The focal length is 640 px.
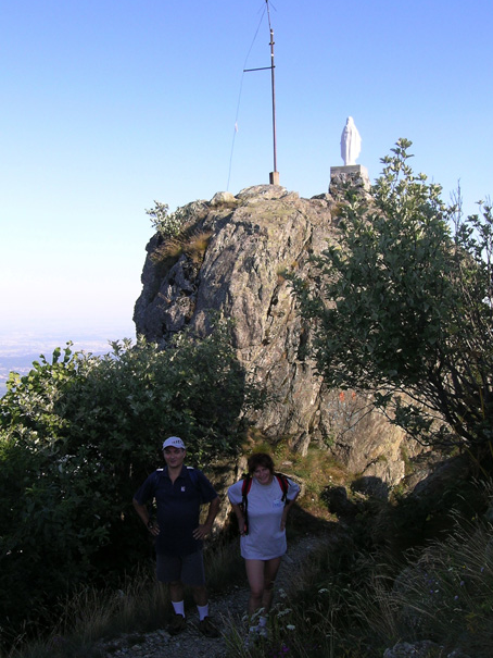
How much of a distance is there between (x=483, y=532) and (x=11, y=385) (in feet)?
24.0

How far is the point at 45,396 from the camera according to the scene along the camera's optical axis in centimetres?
1018

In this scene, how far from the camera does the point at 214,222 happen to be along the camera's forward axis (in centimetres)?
1828

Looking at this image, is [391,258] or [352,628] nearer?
[352,628]

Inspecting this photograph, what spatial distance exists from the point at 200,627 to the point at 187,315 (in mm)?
9820

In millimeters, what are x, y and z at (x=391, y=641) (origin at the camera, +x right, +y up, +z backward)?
(1182, -2544, -5191)

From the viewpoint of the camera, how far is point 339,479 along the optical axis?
13452 mm

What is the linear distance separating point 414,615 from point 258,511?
2.17 meters

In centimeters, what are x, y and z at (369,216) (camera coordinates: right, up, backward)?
(165, 150, -867)

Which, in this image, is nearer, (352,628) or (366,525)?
(352,628)

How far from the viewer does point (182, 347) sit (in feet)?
39.1

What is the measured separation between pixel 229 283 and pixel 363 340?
7.68 m

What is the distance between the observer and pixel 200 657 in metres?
6.96

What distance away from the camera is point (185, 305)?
16.8m

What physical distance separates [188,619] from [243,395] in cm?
493

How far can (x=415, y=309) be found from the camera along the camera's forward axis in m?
7.95

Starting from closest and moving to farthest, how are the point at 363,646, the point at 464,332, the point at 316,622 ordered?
the point at 363,646 < the point at 316,622 < the point at 464,332

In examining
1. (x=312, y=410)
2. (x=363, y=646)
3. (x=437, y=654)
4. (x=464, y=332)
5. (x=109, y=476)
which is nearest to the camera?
(x=437, y=654)

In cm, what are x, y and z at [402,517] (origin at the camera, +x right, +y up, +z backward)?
(192, -232, -789)

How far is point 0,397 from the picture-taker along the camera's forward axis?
10.3 metres

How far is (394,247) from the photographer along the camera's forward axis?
7.90m

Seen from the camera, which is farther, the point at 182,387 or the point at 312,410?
the point at 312,410

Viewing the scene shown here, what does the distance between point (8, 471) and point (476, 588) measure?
5.76m
